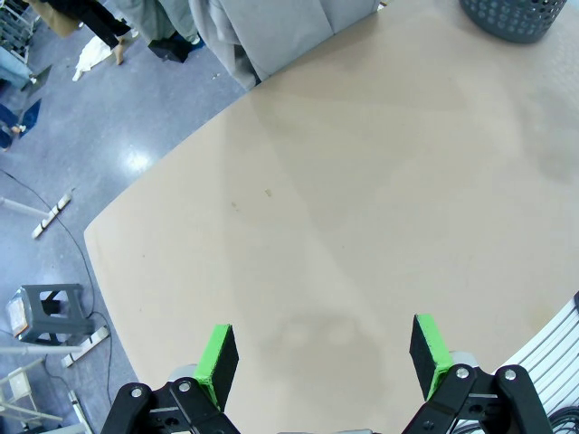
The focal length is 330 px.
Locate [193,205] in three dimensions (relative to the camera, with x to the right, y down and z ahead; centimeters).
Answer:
(-15.6, -2.5, 51.9)

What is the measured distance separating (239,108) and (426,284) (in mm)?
408

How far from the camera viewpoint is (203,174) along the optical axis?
527 millimetres

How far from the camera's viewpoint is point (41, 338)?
4.834 ft

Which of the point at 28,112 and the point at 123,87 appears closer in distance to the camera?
the point at 123,87

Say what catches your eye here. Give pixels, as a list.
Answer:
- grey stool [51, 312]

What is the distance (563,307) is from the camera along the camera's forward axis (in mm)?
334

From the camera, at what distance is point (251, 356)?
44.1 cm

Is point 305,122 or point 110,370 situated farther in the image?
point 110,370

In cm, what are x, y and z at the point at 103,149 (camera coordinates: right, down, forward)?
(-116.5, -44.9, 180.3)

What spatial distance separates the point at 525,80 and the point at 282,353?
0.59 metres

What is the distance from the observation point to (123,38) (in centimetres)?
199.3

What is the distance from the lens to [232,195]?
50.3 centimetres

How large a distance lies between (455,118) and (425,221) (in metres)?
0.17

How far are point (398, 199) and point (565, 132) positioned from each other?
32.5 cm

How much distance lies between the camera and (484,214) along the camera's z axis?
0.40m

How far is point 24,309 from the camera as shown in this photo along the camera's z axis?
4.019 ft

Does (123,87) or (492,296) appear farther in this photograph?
(123,87)
